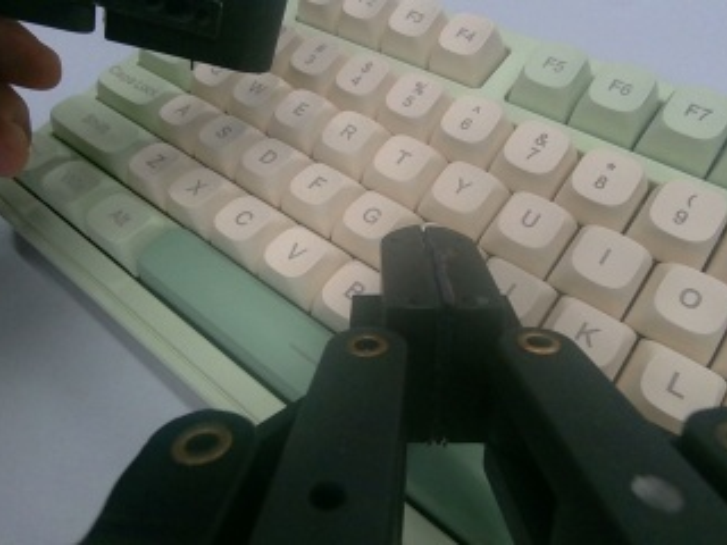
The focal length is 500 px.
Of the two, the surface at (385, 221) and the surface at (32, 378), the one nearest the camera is the surface at (385, 221).
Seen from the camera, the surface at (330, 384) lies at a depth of 6.2 cm.
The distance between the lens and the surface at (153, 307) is 12.8 cm.
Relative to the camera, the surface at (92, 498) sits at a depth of 12.7 cm.
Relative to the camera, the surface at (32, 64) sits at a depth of 12.1 cm.
